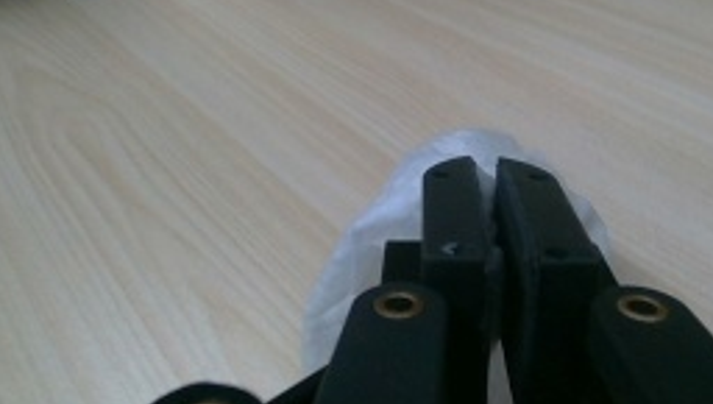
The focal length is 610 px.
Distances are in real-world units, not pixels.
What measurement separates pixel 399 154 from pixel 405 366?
0.13 metres

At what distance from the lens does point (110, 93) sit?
0.791ft

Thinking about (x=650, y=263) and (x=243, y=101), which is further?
(x=243, y=101)

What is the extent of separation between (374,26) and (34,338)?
5.82 inches

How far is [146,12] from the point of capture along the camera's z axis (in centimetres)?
26.6

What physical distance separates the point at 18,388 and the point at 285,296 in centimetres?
7.7

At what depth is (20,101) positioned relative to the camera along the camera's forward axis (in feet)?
0.83

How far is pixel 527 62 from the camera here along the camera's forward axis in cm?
19.3

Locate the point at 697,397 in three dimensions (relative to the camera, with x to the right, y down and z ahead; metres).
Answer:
(0.032, 0.018, 0.054)

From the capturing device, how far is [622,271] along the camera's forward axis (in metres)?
0.15

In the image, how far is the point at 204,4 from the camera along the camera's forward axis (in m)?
0.26

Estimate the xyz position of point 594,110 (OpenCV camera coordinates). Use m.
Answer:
(0.072, -0.028, 0.176)

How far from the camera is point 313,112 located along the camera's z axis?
206 millimetres

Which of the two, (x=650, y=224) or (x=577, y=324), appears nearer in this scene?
(x=577, y=324)

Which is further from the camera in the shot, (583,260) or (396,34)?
(396,34)

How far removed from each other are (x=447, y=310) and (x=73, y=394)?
0.14m

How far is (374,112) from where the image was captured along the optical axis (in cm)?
19.8

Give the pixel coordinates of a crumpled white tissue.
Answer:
(374, 246)
